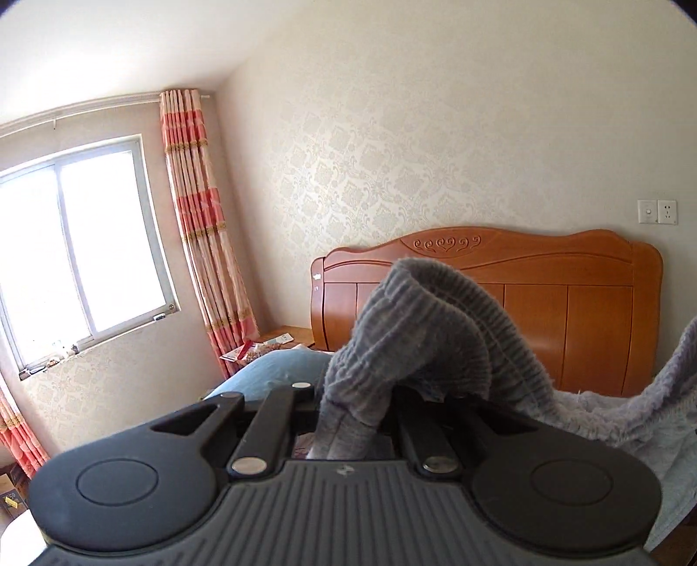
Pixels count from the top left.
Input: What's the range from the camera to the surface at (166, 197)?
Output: 2.09 m
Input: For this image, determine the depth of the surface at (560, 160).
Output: 0.91 m
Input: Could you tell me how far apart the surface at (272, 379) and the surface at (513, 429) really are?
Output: 1.08 m
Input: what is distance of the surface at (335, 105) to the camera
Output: 1.50 m
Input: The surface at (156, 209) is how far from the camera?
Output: 2.05 m
